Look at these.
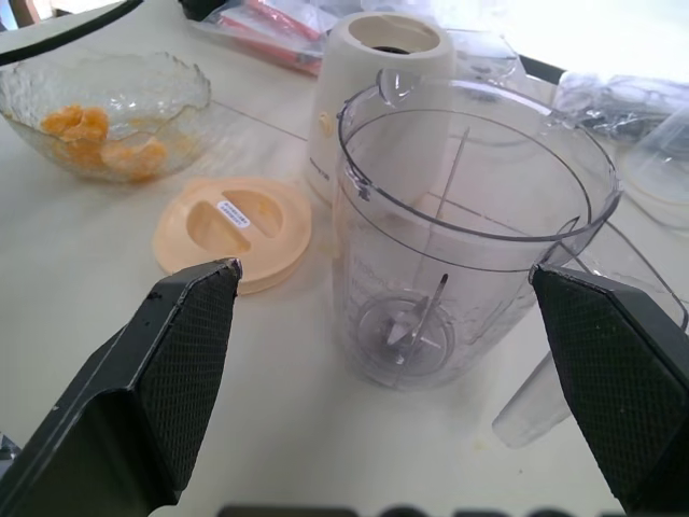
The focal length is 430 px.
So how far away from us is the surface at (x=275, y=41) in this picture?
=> Approximately 0.582 meters.
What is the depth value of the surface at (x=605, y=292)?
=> It's roughly 0.075 meters from the lens.
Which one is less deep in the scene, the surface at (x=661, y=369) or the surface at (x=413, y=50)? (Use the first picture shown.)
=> The surface at (x=661, y=369) sits closer.
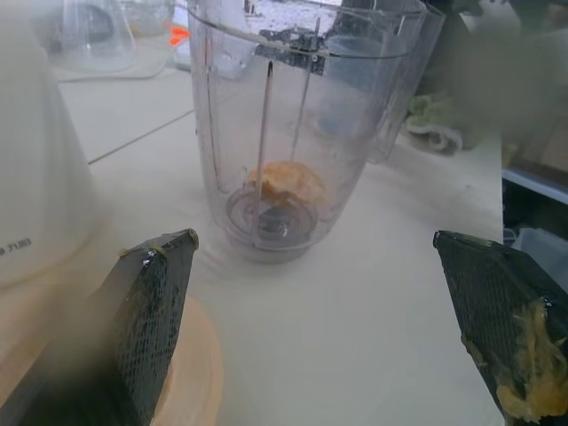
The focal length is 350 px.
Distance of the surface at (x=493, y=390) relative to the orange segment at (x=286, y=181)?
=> Close to 0.152 meters.
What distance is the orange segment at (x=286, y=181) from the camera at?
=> The depth is 0.207 meters.
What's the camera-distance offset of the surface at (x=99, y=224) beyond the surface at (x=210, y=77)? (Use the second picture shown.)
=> Depth difference is 0.088 meters.
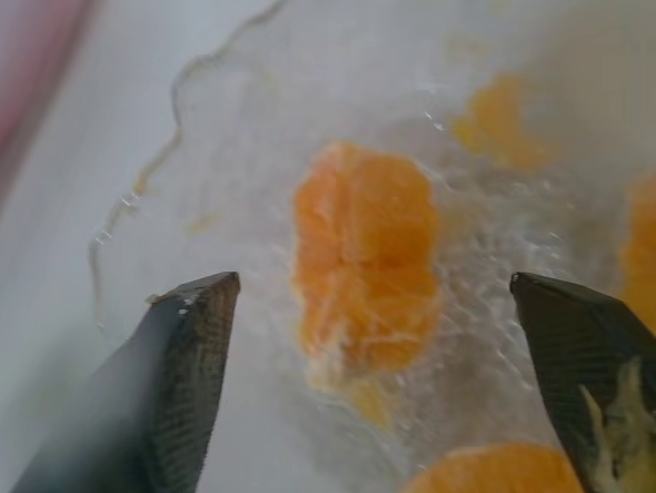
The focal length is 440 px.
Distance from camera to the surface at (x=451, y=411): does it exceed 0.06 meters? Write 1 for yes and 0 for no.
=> 1
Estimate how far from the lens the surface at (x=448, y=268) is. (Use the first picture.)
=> Depth: 0.159 meters.
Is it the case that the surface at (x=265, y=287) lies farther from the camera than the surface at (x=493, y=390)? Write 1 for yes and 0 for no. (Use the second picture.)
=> 1
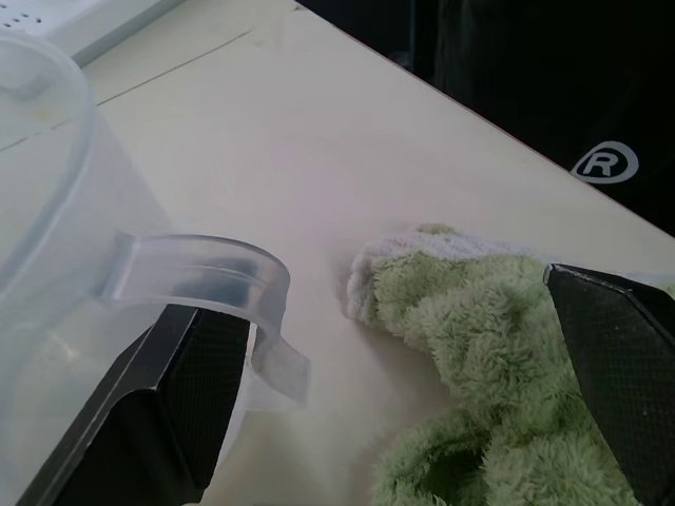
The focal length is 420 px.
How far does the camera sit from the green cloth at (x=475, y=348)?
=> 0.099 meters or so.
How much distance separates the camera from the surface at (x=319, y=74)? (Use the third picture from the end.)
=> Close to 0.153 meters.
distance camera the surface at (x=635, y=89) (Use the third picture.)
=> Somewhere near 0.112 meters.
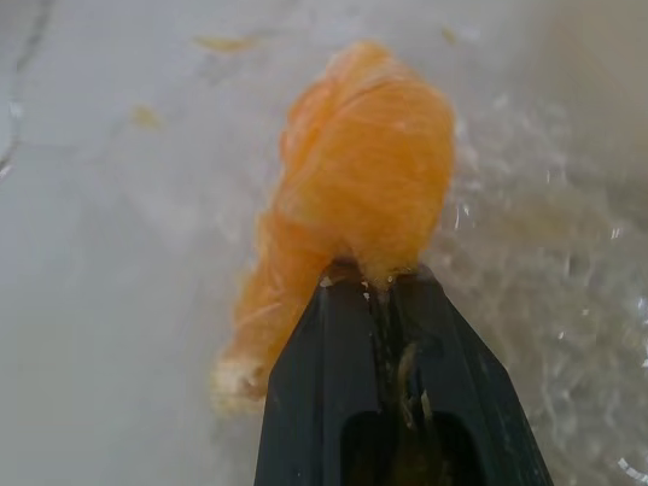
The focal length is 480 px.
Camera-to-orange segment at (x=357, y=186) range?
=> It's about 0.085 meters away.
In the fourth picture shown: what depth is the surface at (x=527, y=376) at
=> It's about 0.095 meters away.
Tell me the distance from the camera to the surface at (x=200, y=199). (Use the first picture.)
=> Around 0.360 meters.
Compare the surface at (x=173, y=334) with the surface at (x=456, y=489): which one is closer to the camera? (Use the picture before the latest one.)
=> The surface at (x=173, y=334) is nearer the lens.
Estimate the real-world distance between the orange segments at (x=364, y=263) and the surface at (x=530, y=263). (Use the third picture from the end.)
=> It comes to 0.044 meters.
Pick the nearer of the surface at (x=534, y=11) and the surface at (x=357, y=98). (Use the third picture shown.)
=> The surface at (x=534, y=11) is in front.
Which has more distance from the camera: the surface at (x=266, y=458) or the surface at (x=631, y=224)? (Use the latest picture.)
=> The surface at (x=631, y=224) is further away.
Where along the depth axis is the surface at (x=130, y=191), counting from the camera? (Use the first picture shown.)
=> Close to 0.393 meters.
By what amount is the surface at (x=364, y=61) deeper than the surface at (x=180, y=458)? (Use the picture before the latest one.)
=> I'd say 0.194 meters.
